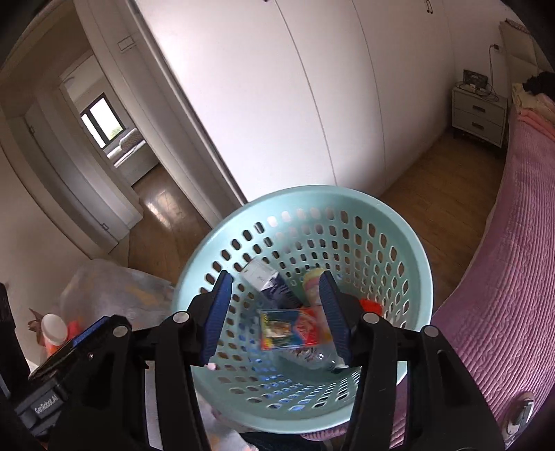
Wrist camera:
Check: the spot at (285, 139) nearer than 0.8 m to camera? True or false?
true
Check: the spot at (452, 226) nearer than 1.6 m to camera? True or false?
true
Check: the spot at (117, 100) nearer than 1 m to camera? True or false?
false
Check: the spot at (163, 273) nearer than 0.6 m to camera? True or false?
false
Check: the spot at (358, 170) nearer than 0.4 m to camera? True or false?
false
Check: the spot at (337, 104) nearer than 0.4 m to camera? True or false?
false
